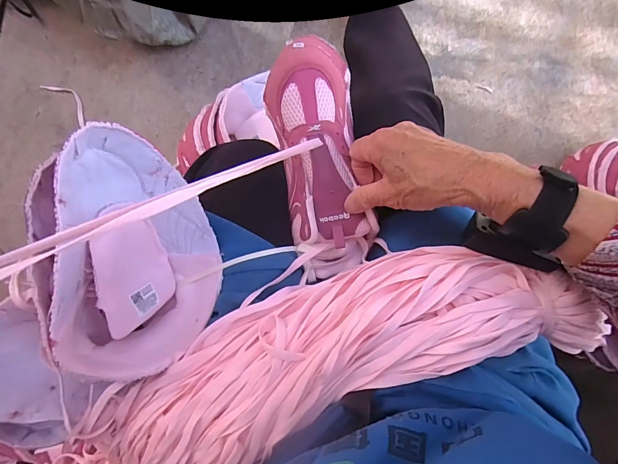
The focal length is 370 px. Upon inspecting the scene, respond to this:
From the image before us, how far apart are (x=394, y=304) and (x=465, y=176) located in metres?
0.110

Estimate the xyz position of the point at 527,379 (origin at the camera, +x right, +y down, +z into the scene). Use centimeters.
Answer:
(20.5, 13.8, 34.5)

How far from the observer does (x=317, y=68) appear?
343mm

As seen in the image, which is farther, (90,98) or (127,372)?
(90,98)

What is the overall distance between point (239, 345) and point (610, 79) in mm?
858

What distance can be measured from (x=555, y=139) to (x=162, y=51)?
80.1 centimetres

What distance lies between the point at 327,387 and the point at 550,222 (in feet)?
0.655

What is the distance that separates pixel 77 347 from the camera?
312 millimetres

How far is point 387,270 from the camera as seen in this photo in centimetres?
32.5

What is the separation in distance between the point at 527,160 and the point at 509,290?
21.30 inches

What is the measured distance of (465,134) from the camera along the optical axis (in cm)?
73.0

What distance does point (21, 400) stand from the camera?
0.325 m

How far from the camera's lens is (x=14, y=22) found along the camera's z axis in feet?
2.437

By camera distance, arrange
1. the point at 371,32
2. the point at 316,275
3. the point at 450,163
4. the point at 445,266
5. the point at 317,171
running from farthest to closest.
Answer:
the point at 371,32, the point at 316,275, the point at 317,171, the point at 445,266, the point at 450,163

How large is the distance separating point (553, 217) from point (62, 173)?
0.332 m

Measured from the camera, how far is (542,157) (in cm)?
73.2

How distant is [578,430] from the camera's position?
1.135ft

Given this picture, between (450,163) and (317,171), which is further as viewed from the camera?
(317,171)

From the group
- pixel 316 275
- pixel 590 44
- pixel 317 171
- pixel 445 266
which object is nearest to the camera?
pixel 445 266

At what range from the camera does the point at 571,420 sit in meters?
0.342

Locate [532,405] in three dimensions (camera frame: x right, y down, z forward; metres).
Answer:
(0.199, 0.154, 0.328)

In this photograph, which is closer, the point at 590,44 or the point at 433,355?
the point at 433,355

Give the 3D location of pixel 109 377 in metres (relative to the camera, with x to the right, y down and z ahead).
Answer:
(-0.163, 0.119, 0.300)
